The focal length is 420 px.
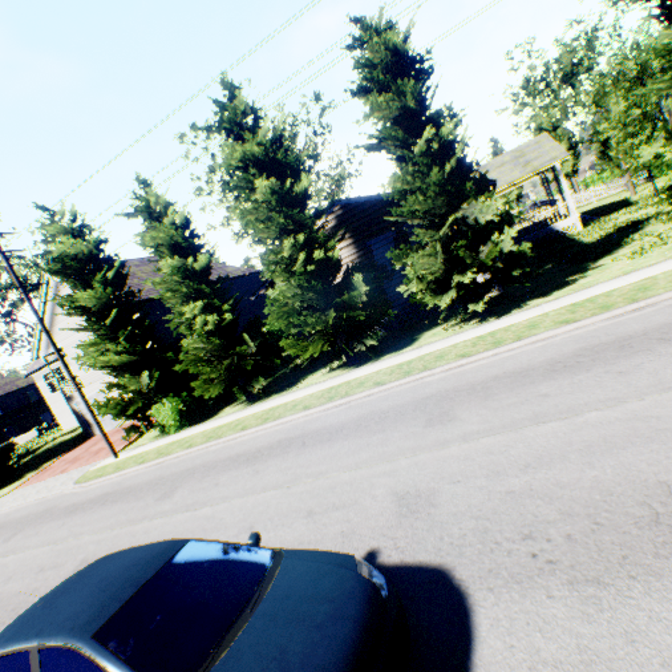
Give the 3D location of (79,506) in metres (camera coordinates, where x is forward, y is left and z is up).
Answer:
(15.20, 9.00, -6.00)

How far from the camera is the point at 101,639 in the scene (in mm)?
3474

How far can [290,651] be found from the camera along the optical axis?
3149 millimetres

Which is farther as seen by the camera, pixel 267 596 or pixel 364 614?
pixel 267 596

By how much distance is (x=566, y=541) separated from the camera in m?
4.24

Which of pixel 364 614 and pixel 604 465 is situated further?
pixel 604 465

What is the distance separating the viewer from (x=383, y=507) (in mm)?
6393

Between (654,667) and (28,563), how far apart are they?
14019mm

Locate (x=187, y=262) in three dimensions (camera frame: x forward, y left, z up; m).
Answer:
(19.05, 6.51, 3.26)

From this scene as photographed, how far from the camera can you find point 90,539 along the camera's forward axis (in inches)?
437

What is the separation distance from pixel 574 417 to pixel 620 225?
1968 centimetres

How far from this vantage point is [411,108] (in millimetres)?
13753

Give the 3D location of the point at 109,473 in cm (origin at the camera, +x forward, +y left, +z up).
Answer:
(1796, 938, -572)

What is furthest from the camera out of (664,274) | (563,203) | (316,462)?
(563,203)

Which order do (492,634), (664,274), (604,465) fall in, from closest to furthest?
(492,634), (604,465), (664,274)

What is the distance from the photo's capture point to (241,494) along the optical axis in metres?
9.46

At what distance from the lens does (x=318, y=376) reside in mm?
18644

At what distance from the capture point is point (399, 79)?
1309 cm

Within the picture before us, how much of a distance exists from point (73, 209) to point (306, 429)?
56.0ft

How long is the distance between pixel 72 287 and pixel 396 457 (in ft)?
67.8

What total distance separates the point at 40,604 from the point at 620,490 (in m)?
6.18

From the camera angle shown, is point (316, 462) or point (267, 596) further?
point (316, 462)

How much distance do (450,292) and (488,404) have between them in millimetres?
6915
